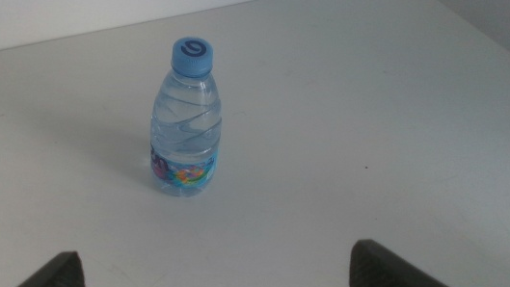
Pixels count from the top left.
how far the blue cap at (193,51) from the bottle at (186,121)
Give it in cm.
5.8
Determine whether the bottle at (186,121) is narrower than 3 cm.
No
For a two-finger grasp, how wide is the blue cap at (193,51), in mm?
29
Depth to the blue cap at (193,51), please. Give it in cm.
32.5
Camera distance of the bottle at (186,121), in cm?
35.6
